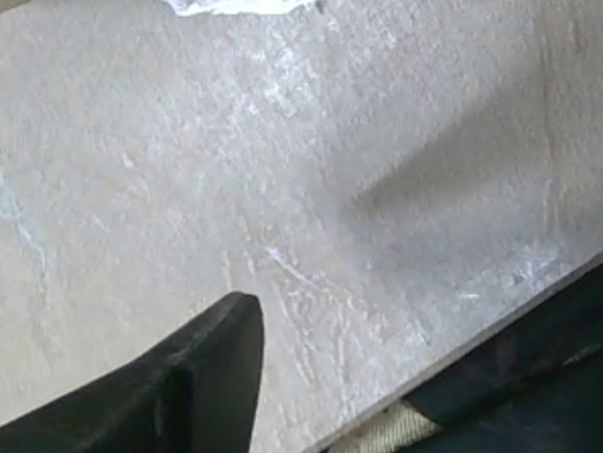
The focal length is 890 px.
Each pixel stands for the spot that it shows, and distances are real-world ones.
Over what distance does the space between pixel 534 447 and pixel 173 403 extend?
7.9 cm

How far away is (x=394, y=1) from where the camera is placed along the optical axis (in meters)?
0.141

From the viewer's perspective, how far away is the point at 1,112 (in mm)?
189

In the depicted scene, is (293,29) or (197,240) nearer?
(293,29)

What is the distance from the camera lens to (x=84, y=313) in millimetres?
204

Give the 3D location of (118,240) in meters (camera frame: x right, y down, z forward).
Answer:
(-0.037, 0.003, 0.190)

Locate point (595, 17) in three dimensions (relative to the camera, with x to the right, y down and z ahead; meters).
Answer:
(0.044, -0.031, 0.127)

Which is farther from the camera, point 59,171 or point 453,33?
point 59,171

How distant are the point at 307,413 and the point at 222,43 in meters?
0.079

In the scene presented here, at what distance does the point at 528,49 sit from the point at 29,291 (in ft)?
0.420

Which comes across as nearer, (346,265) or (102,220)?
(346,265)

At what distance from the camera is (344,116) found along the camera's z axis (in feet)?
0.505

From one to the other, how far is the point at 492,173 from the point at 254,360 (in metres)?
0.050

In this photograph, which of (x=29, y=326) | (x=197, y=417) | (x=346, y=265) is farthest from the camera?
(x=29, y=326)

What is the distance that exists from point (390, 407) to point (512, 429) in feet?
0.094

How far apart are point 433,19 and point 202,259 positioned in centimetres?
7.1

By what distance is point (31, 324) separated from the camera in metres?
0.214

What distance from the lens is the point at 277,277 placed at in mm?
176

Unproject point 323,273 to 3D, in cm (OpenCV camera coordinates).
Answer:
(0.5, 0.9, 17.1)

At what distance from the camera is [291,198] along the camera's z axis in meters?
0.166

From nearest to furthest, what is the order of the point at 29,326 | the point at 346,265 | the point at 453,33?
1. the point at 453,33
2. the point at 346,265
3. the point at 29,326

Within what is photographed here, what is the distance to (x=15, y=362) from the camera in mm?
222

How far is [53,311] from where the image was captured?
209 mm
